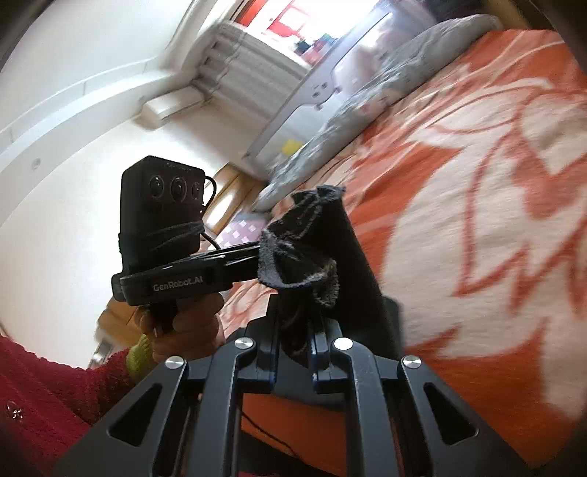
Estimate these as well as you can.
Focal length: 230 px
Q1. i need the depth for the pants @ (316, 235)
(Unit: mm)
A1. ~109 mm

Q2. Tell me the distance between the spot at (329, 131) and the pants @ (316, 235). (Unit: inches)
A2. ~45.1 in

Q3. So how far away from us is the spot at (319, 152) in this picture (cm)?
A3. ~112.5 cm

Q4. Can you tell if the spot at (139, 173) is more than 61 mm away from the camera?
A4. Yes

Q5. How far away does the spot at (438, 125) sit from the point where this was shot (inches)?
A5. ~16.1 in

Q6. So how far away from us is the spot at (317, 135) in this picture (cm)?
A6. ~118.7 cm

